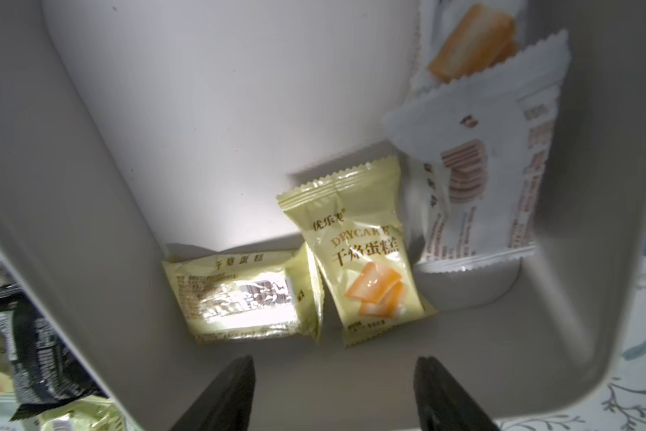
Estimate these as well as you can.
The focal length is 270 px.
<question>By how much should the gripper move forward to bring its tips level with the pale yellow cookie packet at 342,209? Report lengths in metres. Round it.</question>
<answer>0.04 m</answer>
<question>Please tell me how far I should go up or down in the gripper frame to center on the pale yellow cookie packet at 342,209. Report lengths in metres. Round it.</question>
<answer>up: 0.04 m</answer>
